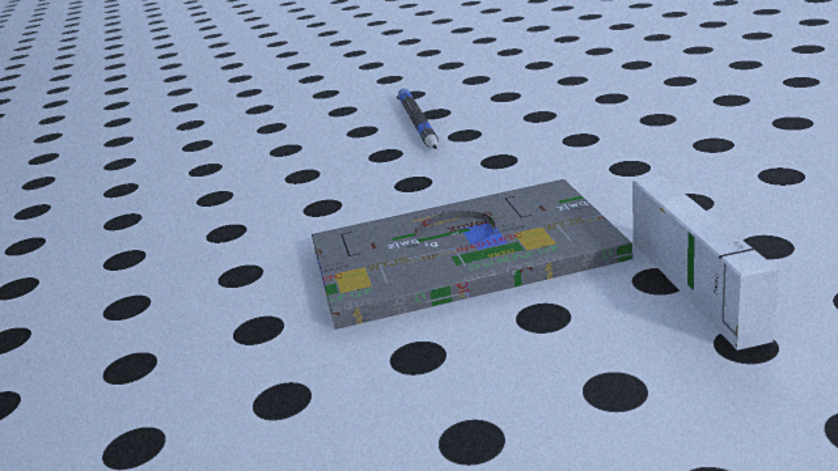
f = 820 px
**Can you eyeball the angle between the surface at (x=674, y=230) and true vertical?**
0 deg.

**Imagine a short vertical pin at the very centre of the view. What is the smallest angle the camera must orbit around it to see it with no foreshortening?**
27 deg.

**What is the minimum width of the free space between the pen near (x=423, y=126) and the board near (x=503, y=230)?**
92 millimeters.

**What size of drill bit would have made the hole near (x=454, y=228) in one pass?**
40 millimeters.

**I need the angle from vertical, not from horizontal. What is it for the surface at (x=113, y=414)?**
90 deg.

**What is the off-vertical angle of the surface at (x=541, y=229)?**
90 deg.

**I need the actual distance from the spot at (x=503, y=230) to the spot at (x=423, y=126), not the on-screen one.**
168 millimeters.

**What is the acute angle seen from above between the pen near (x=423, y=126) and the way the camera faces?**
6 deg.

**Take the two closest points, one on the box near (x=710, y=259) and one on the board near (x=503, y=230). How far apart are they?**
6 millimeters.

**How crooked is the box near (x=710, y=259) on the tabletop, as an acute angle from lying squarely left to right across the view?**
79 deg.

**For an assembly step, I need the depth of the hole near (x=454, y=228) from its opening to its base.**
4 millimeters.

